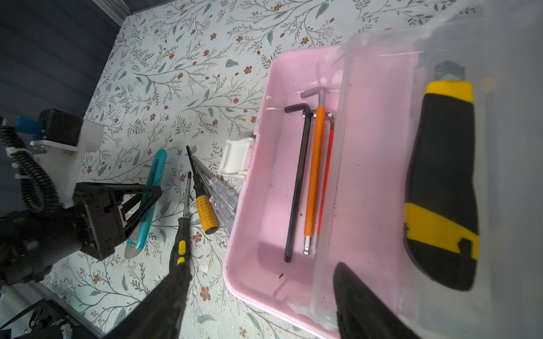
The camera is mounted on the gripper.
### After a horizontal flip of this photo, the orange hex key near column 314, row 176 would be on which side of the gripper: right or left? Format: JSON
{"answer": "left"}

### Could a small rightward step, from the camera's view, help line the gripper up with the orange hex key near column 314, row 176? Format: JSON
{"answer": "yes"}

